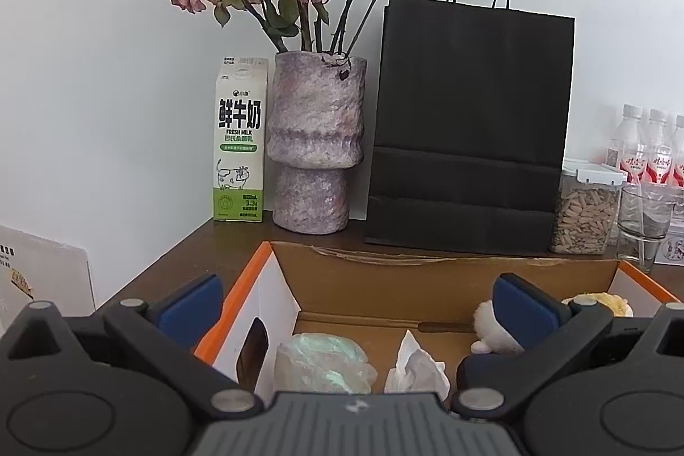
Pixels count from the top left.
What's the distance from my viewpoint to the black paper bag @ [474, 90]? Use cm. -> Maybe 52.3 cm.
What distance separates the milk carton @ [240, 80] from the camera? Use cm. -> The depth is 55.9 cm.
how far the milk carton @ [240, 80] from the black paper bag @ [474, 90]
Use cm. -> Roughly 31.3 cm in a straight line.
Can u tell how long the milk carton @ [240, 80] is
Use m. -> My estimate is 0.231 m.
